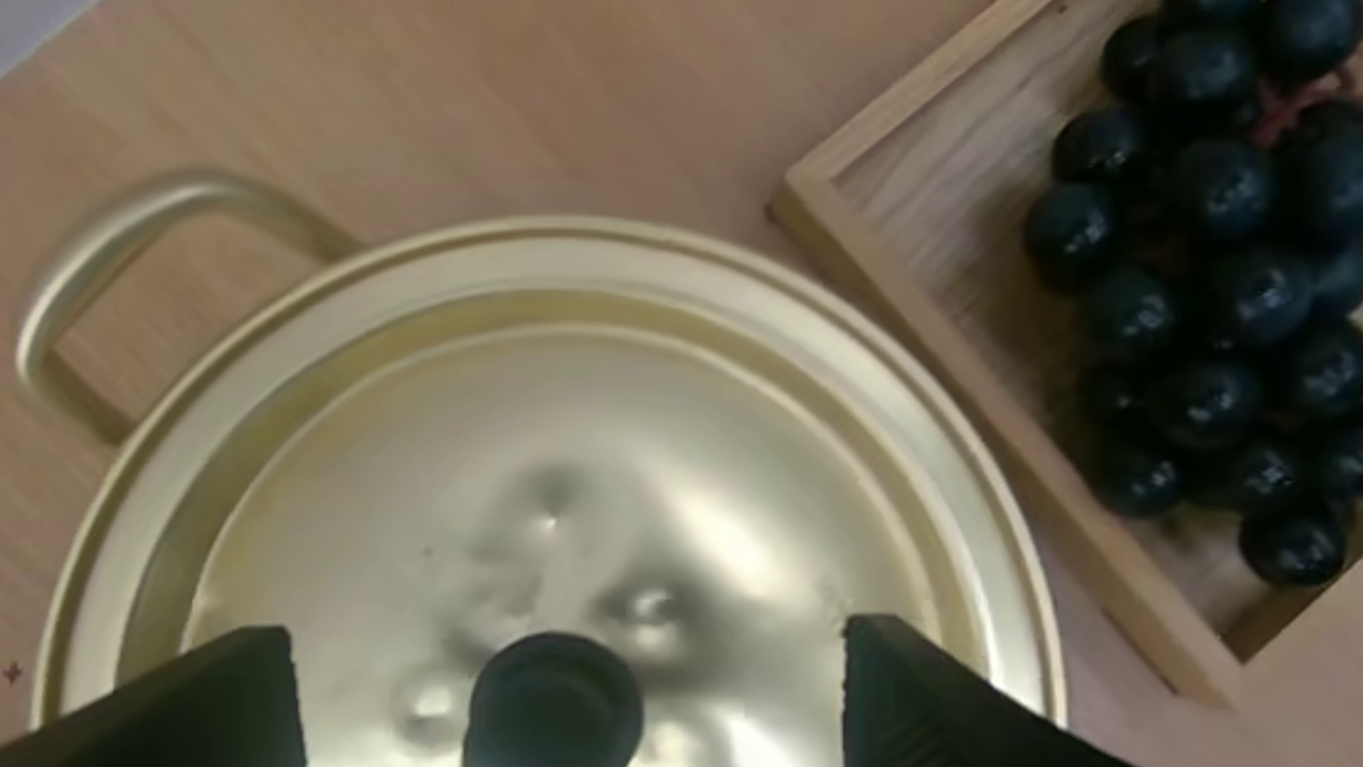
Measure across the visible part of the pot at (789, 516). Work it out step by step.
Real size: about 16.8 cm
Opposite edges: (52, 602), (1048, 602)
Size in pixels = 1048 - 52 = 996 px
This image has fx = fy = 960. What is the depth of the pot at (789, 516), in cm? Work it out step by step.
Distance from the camera = focal length * real size / size in pixels = 960 * 16.8 / 996 = 16.2 cm
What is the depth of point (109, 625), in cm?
16.0
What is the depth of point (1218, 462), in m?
0.197
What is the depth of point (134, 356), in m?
0.233
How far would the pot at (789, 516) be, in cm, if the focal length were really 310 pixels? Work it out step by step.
Distance from the camera = focal length * real size / size in pixels = 310 * 16.8 / 996 = 5.2 cm
